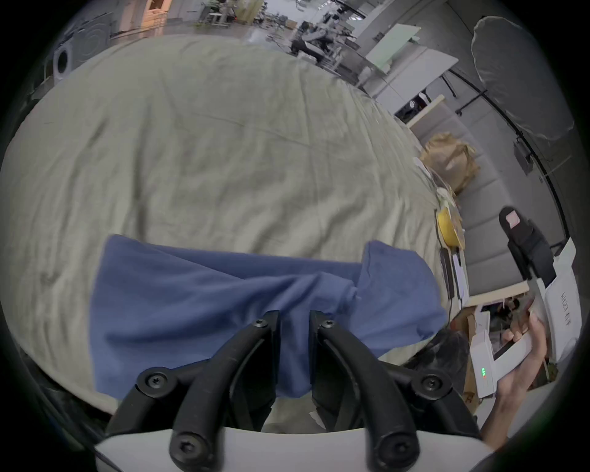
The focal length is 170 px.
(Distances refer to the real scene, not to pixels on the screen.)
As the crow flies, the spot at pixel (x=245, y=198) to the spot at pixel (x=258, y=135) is 0.114 meters.
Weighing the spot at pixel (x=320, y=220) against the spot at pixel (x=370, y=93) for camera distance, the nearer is the spot at pixel (x=320, y=220).
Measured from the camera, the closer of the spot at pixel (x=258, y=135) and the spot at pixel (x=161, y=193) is the spot at pixel (x=161, y=193).
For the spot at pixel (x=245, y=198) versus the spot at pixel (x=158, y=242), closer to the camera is the spot at pixel (x=158, y=242).
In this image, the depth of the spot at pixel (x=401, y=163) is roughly 0.472 meters.
